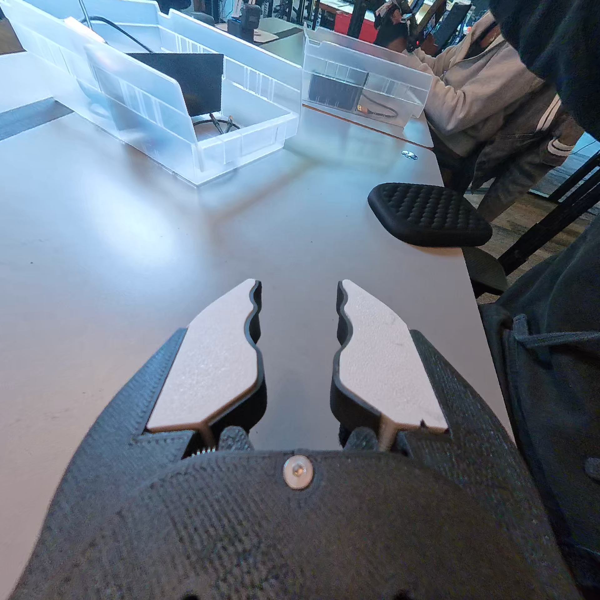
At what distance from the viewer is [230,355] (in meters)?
0.081

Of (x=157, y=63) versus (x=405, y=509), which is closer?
(x=405, y=509)

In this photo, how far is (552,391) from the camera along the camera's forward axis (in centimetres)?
20.5

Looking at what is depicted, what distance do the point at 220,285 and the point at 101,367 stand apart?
0.102 metres

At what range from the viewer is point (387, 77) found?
21.08 inches

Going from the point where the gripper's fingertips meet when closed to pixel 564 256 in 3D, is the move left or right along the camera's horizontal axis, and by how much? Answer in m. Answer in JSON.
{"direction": "right", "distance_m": 0.272}

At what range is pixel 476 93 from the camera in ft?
2.385

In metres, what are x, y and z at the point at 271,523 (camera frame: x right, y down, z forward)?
(-0.005, 0.038, 0.043)

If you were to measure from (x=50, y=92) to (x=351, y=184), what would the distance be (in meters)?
0.436

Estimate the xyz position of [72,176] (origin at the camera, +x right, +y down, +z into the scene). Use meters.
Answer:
(-0.243, -0.132, 0.269)

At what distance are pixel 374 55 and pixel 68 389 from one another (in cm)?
91.8

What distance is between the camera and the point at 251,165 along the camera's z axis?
0.360 m

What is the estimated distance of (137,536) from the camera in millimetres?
42

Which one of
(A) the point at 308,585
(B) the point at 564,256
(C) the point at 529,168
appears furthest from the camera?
(C) the point at 529,168

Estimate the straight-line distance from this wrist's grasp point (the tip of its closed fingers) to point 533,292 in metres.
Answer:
0.281

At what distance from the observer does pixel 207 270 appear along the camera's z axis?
23.4 centimetres

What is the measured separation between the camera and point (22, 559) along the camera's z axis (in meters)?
0.113

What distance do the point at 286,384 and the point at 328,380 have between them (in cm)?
3.4

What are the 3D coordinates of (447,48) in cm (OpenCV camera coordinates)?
(51.7, -87.9, 87.9)

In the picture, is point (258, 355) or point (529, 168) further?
point (529, 168)

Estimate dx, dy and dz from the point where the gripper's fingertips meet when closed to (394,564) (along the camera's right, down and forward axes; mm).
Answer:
(15, 50, -105)

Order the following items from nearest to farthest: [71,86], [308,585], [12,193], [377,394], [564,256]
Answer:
[308,585]
[377,394]
[12,193]
[564,256]
[71,86]

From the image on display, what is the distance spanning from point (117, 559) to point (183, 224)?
269mm

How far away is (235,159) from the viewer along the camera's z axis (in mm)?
323

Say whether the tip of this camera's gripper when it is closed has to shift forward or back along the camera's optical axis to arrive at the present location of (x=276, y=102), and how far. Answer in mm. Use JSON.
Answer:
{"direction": "forward", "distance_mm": 232}

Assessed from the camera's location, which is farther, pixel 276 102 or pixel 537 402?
pixel 276 102

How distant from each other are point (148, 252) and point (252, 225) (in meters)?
0.108
